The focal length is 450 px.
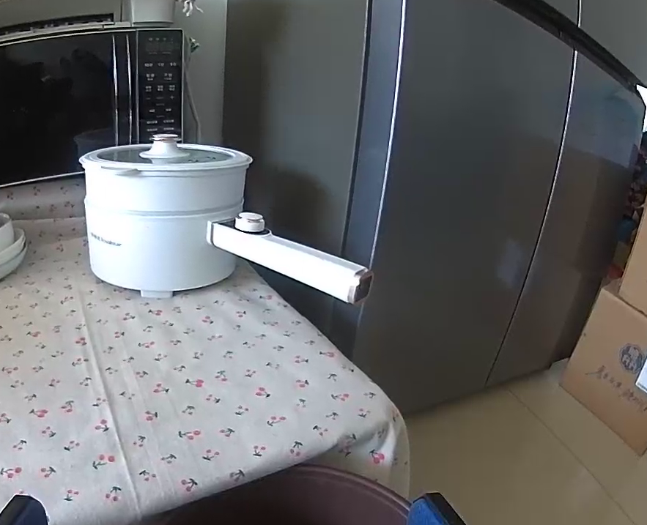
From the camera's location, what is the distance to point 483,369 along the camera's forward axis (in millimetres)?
897

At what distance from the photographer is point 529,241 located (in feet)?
2.607

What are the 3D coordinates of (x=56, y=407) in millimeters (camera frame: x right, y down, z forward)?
(-235, 121, 332)

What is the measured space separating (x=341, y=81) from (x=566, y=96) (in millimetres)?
419

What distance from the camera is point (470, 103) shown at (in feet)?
1.924

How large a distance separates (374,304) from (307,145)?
27.5cm

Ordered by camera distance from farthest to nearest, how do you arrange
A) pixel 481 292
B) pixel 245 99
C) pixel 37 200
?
pixel 245 99 > pixel 481 292 > pixel 37 200

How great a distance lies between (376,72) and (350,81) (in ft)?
0.188

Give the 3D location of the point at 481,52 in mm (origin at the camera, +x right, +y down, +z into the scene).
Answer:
(231, -303, 562)

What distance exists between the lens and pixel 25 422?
30.4 centimetres

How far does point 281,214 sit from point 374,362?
0.311 m

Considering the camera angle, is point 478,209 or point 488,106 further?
point 478,209

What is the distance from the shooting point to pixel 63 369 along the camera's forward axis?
0.385 meters

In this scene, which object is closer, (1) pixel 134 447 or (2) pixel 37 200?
(1) pixel 134 447

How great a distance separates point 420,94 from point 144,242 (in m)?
0.389

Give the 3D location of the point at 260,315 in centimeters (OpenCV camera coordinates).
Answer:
(-7.7, 6.6, 54.7)

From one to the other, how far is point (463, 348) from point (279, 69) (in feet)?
1.962

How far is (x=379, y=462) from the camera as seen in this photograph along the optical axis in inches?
16.01

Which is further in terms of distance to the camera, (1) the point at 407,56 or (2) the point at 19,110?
(2) the point at 19,110

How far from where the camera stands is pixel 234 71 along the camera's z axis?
0.932 metres

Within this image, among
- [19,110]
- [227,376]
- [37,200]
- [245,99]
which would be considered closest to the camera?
[227,376]

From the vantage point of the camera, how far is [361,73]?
22.55 inches

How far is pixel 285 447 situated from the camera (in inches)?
13.50
